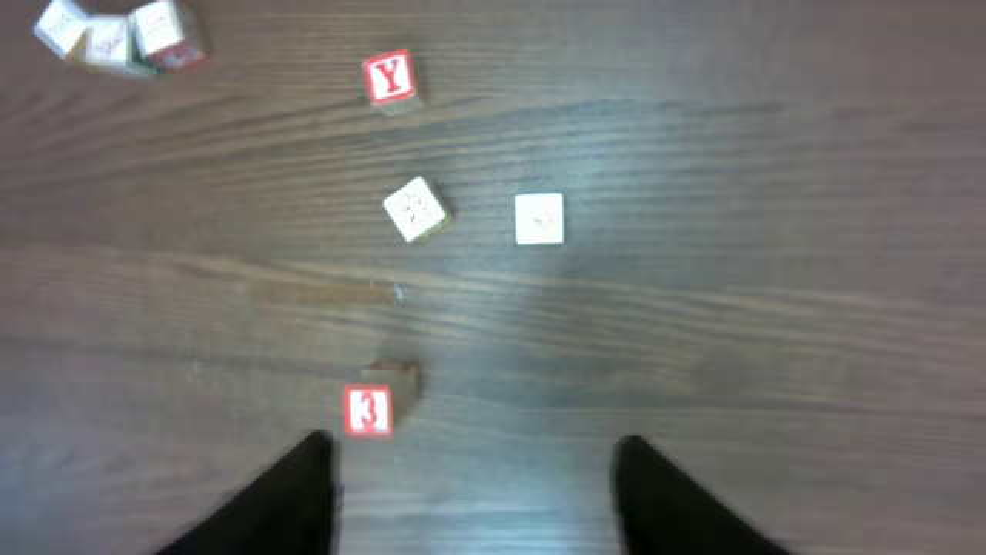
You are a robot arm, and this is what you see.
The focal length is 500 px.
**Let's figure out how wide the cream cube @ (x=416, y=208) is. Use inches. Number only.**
1.2

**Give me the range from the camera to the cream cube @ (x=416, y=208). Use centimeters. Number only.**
31.7

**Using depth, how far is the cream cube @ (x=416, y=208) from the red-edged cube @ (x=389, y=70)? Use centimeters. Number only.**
8.9

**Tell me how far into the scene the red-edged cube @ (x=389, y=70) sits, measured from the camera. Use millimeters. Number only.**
313

